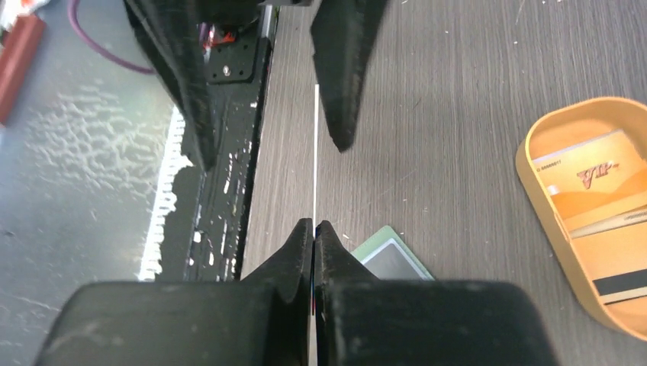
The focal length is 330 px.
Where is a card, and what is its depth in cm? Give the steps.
Location: (593, 173)
Edges: (583, 143), (609, 217)
Size in pixels = √((609 - 583)² + (217 - 143)²) = 78 px
True size ≈ 6.8 cm
Depth = focal length · true size / size in pixels = 330 · 6.8 / 78 = 28.8 cm
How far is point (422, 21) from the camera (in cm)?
39.0
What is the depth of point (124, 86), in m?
0.49
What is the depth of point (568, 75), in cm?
32.8
